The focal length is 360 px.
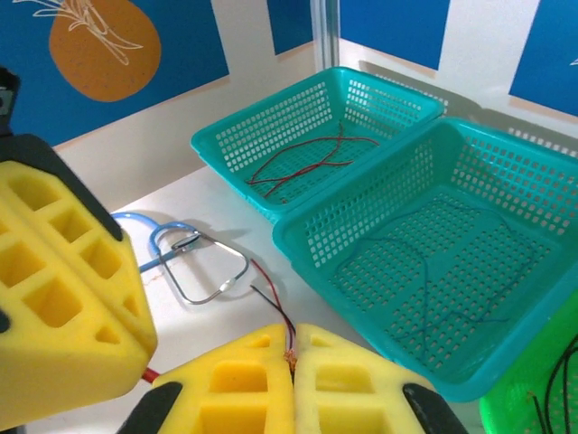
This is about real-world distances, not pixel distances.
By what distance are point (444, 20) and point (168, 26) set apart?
442 mm

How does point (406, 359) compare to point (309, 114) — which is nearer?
point (406, 359)

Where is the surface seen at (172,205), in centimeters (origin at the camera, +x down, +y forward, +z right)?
(-2.0, 63.4, -20.4)

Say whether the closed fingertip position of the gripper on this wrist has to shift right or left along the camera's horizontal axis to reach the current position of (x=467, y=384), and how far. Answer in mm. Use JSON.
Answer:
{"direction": "right", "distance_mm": 138}

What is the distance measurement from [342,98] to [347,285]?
1.360 ft

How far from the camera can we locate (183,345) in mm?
442

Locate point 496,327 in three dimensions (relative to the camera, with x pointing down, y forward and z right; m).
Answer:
(0.124, 0.395, 0.235)

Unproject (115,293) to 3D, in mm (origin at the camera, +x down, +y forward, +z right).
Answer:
(20, 93, -46)

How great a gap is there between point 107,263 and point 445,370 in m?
0.381

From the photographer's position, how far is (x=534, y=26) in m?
0.447

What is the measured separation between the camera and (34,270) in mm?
81

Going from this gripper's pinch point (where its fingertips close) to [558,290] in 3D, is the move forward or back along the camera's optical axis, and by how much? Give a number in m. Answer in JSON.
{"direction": "forward", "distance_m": 0.220}

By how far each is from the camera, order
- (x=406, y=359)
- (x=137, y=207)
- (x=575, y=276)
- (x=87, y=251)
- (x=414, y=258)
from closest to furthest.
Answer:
(x=87, y=251) < (x=406, y=359) < (x=575, y=276) < (x=414, y=258) < (x=137, y=207)

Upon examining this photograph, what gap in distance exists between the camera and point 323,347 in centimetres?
7.9

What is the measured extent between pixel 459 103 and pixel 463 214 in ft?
0.653

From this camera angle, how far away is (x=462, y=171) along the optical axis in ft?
1.778

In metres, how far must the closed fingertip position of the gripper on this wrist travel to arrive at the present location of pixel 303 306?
0.374

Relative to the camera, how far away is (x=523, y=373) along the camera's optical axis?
0.324m

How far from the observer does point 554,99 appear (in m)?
0.467

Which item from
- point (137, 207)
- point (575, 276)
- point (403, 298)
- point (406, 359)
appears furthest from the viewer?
point (137, 207)

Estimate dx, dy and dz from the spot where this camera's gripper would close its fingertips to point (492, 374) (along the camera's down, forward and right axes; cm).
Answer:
(8.9, 17.9, 15.8)

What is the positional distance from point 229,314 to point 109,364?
0.394 meters

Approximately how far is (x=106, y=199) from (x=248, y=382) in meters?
0.704

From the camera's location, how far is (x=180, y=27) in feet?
1.954

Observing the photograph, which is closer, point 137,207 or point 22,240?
point 22,240

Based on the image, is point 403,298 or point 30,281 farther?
point 403,298

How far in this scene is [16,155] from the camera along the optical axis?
3.60 inches
